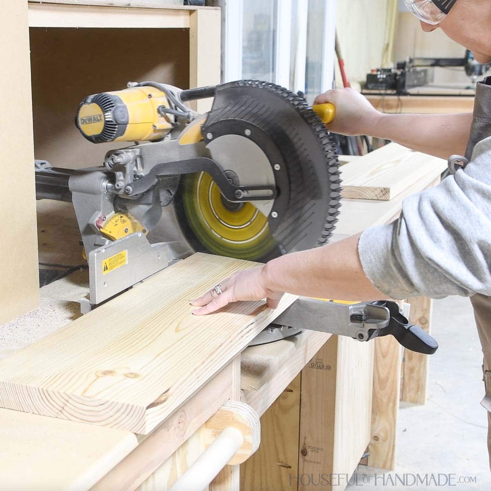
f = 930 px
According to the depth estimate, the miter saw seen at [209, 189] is 1.62 m from the camera.
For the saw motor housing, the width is 0.09 m.
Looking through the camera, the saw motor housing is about 1.57 m away.
